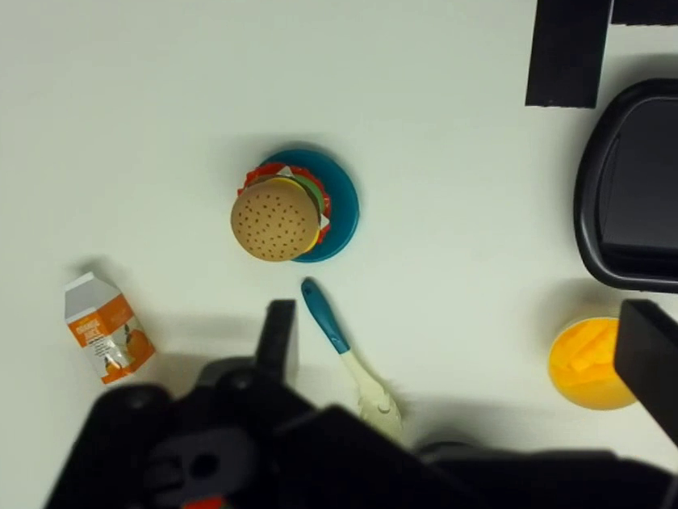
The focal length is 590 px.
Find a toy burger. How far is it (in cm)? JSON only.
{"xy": [295, 206], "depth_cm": 45.2}
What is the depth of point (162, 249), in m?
0.557
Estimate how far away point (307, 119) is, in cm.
49.0
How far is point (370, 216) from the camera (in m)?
0.505
